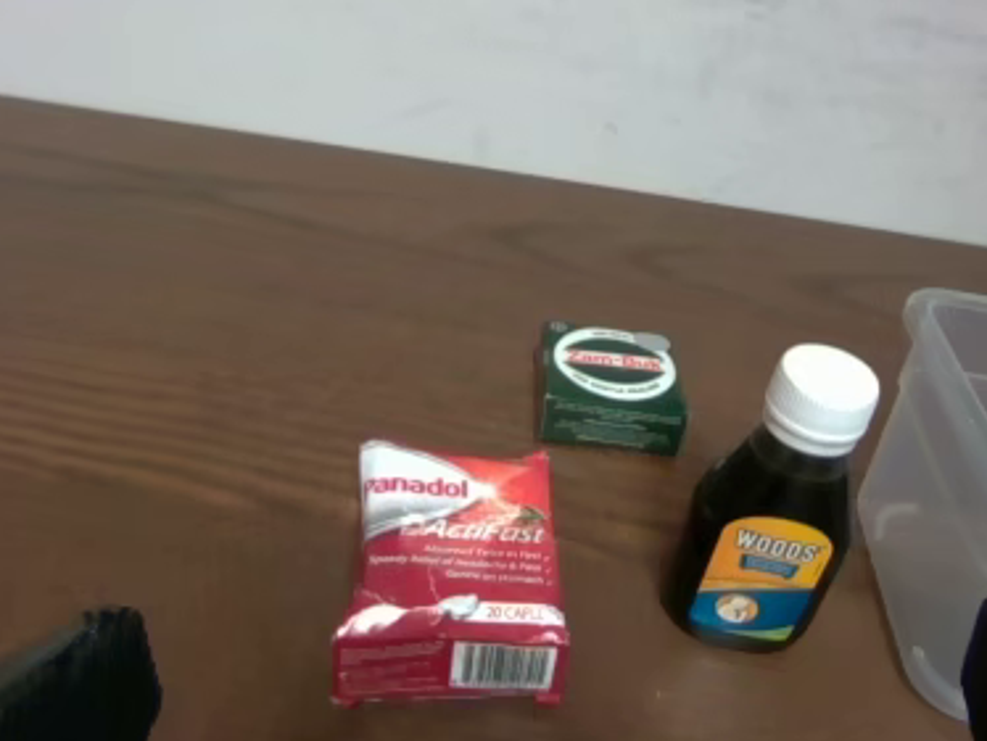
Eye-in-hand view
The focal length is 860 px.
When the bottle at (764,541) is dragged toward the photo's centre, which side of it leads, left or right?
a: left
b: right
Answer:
a
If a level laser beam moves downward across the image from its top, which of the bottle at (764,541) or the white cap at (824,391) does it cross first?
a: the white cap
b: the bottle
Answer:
a
